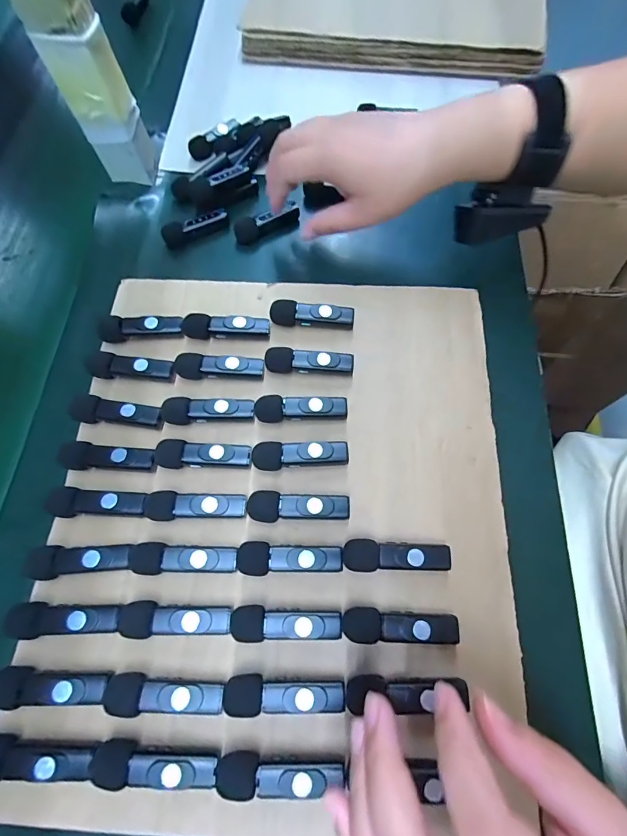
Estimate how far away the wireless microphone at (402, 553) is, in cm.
24.3
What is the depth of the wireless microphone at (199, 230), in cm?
37.0
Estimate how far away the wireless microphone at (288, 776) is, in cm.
20.1
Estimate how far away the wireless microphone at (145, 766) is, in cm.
20.4
